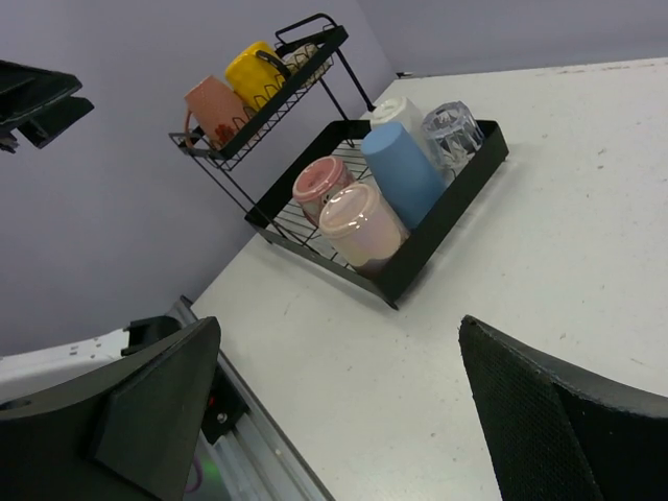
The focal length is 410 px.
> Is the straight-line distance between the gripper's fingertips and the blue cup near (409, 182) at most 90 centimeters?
Yes
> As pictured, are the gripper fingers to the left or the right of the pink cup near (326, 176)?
Right
